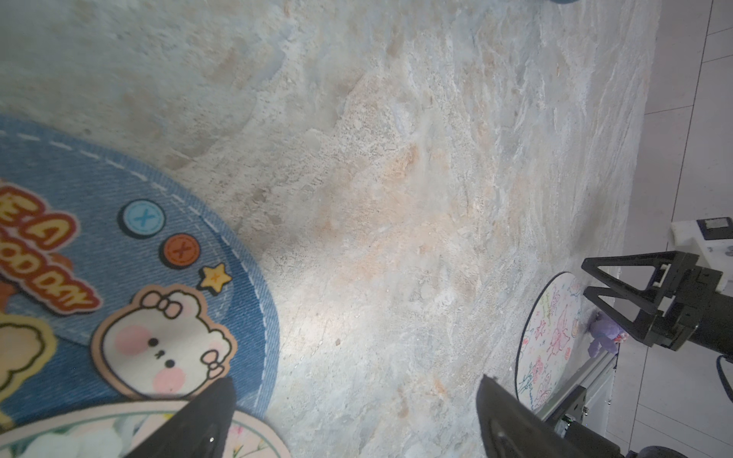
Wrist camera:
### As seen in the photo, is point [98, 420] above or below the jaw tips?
below

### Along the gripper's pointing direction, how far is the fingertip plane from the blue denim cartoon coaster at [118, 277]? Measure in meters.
0.019 m

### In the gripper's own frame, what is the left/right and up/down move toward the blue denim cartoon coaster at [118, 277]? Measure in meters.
0.092 m to the left / 0.030 m up

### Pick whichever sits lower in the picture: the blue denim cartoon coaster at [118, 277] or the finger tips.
the finger tips

